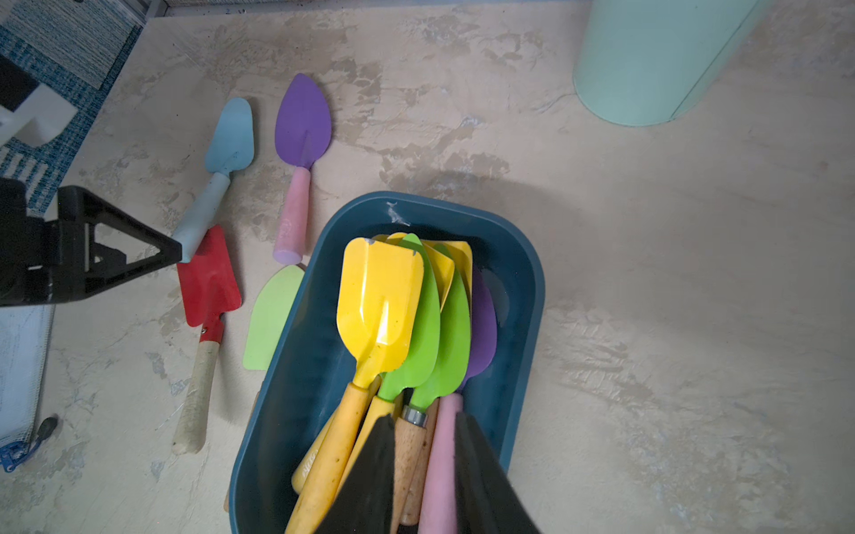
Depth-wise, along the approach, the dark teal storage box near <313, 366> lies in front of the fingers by 4.8 in.
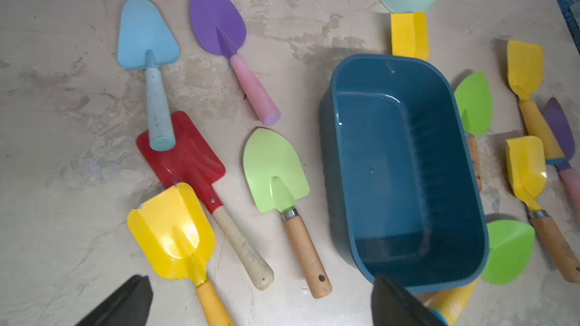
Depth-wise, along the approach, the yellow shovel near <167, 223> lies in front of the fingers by 4.9 in.
